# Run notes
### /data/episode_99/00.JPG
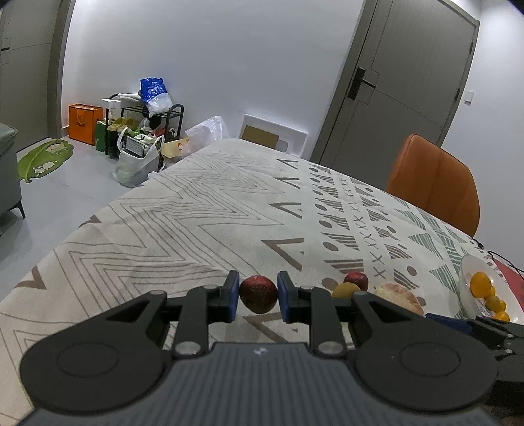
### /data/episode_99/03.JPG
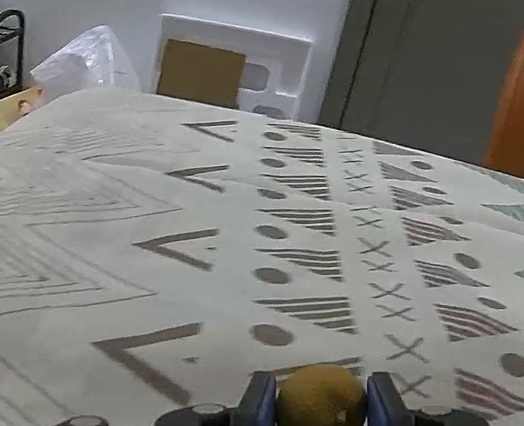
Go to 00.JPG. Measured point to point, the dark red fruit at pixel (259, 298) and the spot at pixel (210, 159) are 0.287 m apart.
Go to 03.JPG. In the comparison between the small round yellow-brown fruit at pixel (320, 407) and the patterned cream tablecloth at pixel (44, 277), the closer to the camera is the small round yellow-brown fruit.
